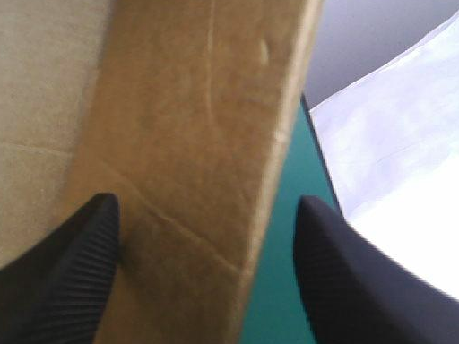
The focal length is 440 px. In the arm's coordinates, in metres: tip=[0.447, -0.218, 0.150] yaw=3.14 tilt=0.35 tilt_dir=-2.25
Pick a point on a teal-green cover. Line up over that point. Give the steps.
Teal-green cover: at (275, 293)
Going straight down, the gripper lands at: (207, 226)
Error right in the picture ≈ 0.054 m
Error up in the picture ≈ -0.065 m
Picture right, in the arm's axes = (cos(yaw), sin(yaw)) = (cos(3.14), sin(3.14)) = (-1.000, 0.002)
Picture up, in the arm's axes = (-sin(yaw), cos(yaw)) = (-0.002, -1.000)
Move = error right × picture right + error up × picture up = 0.054 × (-1.000, 0.002) + (-0.065) × (-0.002, -1.000) = (-0.054, 0.065) m
Goal = tip + move = (0.447, -0.218) + (-0.054, 0.065) = (0.393, -0.153) m
Length of the move = √((-0.054)² + 0.065²) = 0.085 m
Lined up before the move (within 0.02 m)? 0.085 ≥ 0.02, so no
